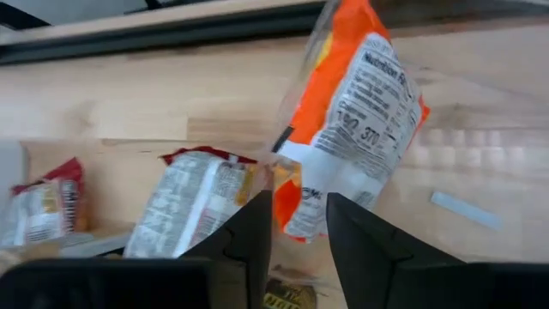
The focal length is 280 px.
the packet at [45, 215] lateral offset from jaws - left by 24.7 centimeters
the snack bag at [361, 114] horizontal side vs hand - right
fingers to the snack bag at [361, 114] forward along the tool axis - 1.8 centimeters
